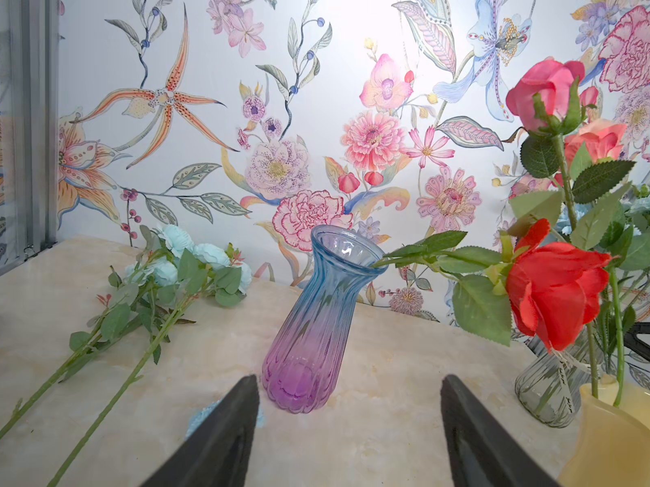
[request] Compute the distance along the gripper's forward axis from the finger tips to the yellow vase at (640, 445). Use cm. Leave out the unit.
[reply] 5.0
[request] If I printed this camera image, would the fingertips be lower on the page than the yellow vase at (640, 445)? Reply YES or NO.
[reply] NO
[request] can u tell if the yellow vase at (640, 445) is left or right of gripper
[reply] right
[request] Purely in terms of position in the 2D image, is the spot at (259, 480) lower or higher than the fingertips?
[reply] lower
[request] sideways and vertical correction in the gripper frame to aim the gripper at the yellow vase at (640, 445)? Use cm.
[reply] 20.9 to the right and 12.7 down
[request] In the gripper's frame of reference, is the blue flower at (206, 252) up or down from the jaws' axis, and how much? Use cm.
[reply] 12.9 down
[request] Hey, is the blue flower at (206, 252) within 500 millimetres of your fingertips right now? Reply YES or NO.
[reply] YES
